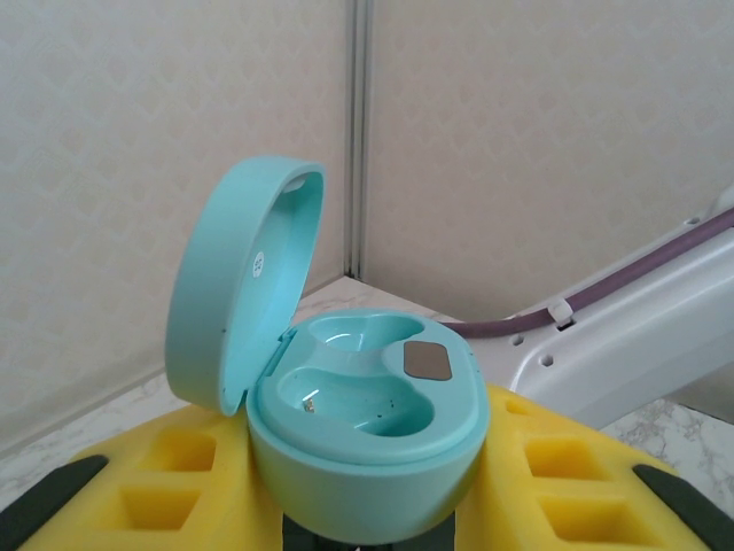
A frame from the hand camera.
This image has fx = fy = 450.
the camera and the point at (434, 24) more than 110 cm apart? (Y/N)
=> N.
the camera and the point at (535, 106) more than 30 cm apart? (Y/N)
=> Y.
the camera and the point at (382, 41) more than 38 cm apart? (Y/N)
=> Y.
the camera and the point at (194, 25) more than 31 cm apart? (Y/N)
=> Y.
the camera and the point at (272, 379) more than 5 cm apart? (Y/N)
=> Y.
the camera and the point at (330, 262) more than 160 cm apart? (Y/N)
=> N.
